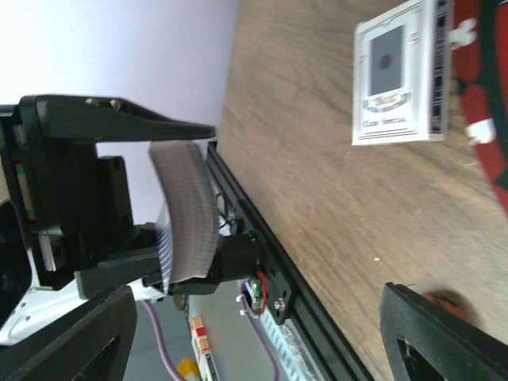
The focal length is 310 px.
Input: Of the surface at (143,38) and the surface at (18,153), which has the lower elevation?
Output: It's the surface at (143,38).
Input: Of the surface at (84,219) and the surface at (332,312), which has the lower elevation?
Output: It's the surface at (332,312).
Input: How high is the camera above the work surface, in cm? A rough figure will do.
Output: It's 19 cm up.
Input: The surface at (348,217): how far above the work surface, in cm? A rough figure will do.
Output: Its height is 0 cm.
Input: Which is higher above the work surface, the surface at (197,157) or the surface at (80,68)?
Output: The surface at (80,68) is higher.
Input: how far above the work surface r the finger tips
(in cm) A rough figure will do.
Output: The tips are 15 cm up.
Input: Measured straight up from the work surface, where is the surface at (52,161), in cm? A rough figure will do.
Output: Its height is 22 cm.
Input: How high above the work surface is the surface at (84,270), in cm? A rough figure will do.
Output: Its height is 21 cm.
